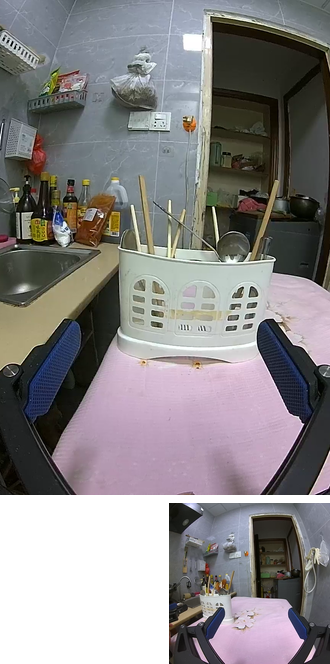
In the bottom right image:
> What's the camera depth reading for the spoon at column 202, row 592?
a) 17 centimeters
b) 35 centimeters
b
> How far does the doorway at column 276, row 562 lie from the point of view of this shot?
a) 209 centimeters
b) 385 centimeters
a
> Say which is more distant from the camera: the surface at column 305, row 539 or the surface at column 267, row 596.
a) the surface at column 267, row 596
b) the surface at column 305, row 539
a
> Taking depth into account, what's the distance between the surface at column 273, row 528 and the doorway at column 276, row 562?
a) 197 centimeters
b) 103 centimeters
b
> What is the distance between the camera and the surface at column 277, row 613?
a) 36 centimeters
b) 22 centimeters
a
